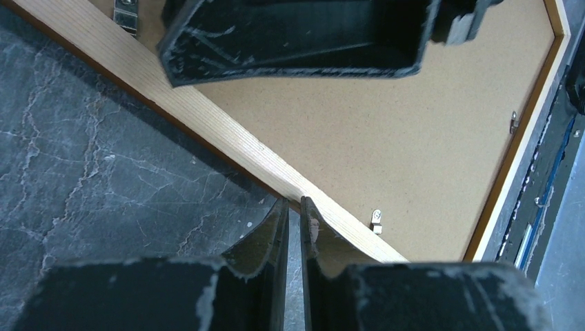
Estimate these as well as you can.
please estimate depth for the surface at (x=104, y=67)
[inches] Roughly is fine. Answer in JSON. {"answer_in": 4}
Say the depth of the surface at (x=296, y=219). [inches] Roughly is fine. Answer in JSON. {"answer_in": 7}
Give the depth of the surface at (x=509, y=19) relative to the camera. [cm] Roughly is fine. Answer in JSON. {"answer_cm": 27}
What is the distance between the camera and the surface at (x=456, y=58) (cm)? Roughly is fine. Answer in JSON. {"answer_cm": 23}
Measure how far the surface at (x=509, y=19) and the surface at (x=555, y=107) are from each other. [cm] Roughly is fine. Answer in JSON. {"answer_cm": 18}
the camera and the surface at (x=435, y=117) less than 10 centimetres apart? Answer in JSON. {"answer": false}
